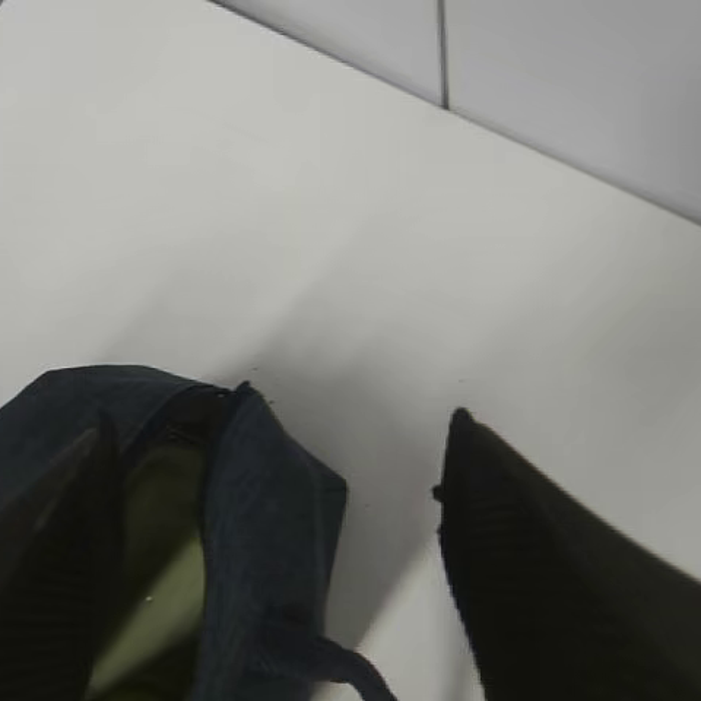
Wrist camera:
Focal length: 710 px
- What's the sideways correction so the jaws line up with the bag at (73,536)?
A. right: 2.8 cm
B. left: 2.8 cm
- B
